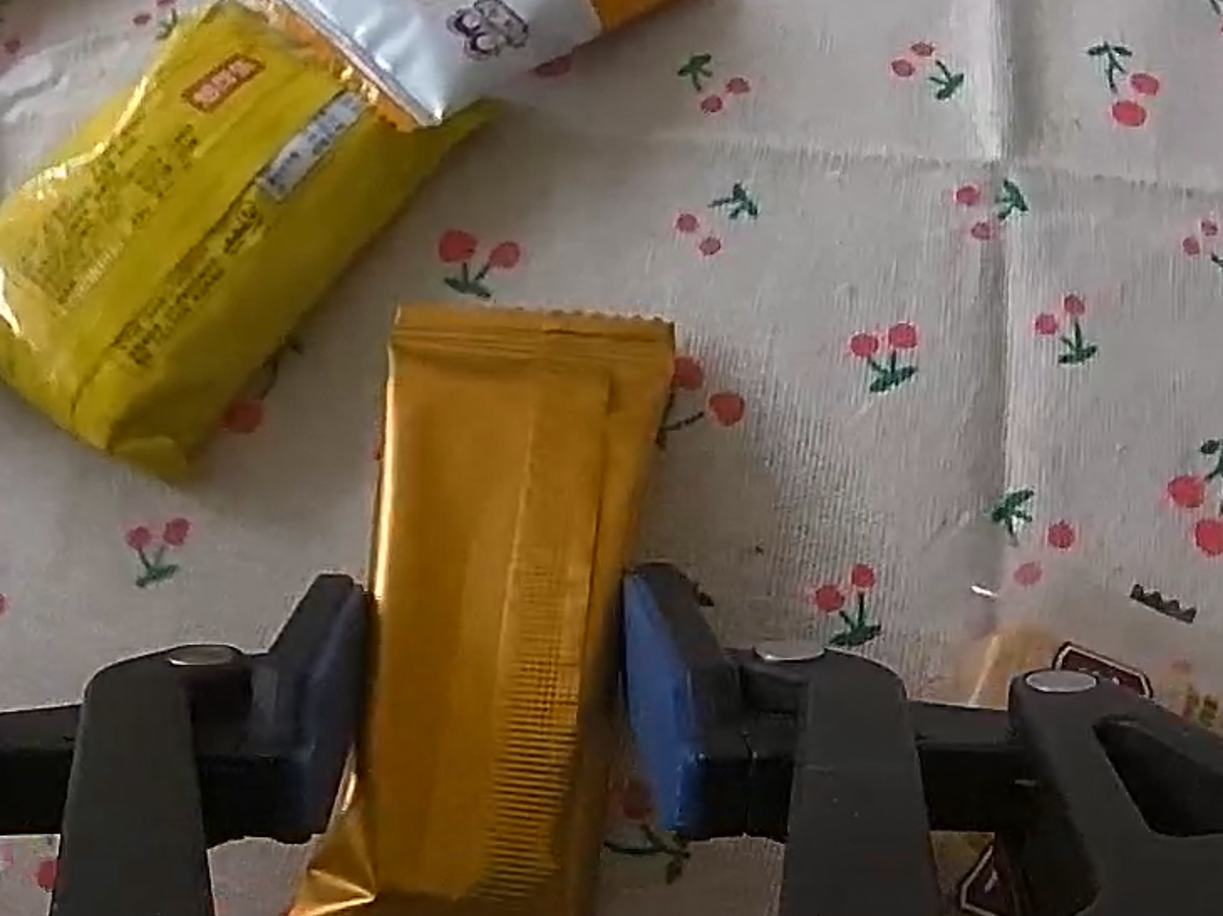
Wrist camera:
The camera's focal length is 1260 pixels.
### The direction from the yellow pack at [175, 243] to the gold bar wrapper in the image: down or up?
down

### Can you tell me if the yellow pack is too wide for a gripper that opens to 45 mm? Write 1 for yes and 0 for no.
1

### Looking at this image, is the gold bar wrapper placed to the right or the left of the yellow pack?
right

